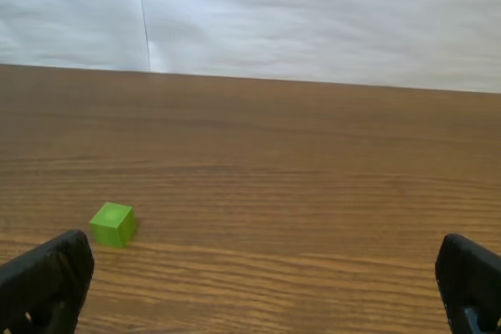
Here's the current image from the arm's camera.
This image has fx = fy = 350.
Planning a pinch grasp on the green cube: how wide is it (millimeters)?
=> 39 millimeters
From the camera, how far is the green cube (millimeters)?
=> 299 millimeters
